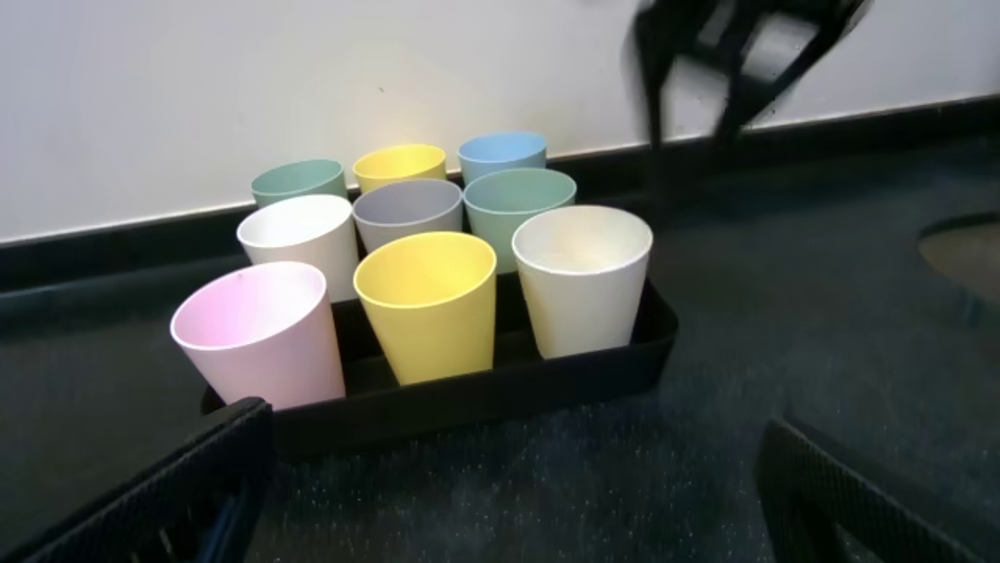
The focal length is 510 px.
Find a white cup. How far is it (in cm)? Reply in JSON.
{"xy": [585, 243], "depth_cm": 31.9}
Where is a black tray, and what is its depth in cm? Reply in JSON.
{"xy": [528, 385], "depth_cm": 28.3}
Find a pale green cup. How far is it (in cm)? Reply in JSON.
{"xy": [511, 194], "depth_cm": 39.5}
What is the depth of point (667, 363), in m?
0.326
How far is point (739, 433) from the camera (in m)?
0.275
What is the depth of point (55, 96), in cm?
43.6
